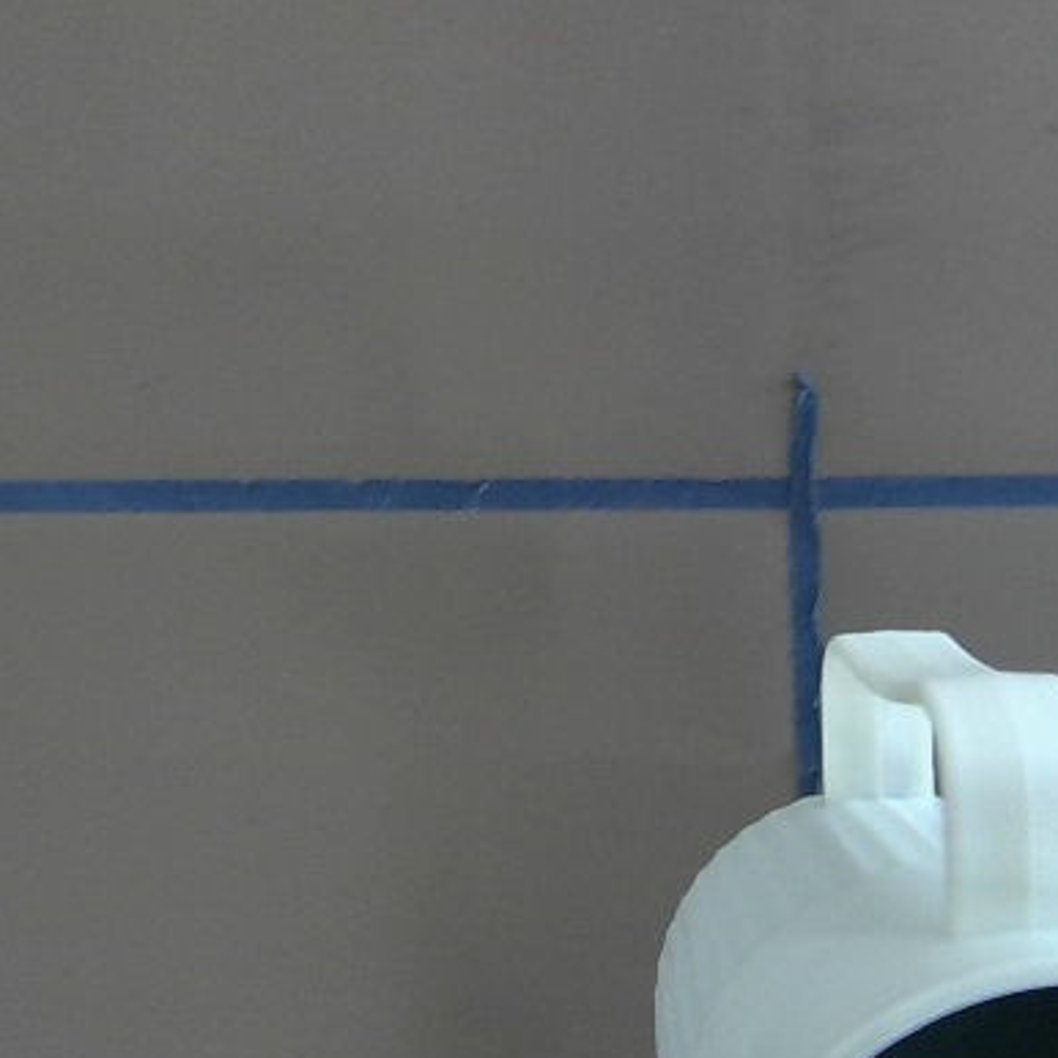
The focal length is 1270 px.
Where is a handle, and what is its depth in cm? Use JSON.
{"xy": [949, 719], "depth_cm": 16.4}
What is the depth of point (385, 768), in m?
0.381
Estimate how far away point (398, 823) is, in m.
0.382
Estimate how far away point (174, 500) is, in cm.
38.1
